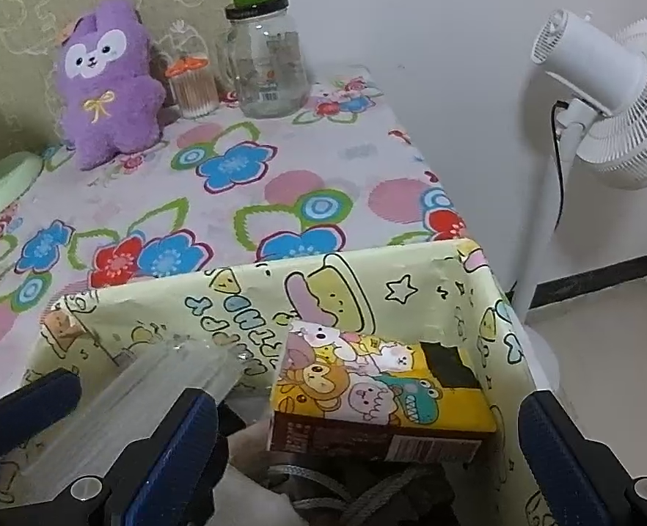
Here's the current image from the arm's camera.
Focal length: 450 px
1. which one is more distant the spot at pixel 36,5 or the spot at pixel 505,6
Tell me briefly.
It would be the spot at pixel 505,6.
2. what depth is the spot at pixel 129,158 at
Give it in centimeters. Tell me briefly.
Depth: 51.5 cm.
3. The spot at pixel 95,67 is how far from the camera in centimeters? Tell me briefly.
Around 47.3 cm.
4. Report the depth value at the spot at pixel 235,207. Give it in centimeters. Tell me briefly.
Depth: 39.5 cm.
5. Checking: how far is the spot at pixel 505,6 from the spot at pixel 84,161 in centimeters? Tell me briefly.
Somewhere around 64.4 cm.
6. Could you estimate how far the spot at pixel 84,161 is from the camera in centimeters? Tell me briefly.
50.8 cm, roughly.
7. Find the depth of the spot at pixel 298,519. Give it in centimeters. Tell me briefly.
I'd say 13.9 cm.
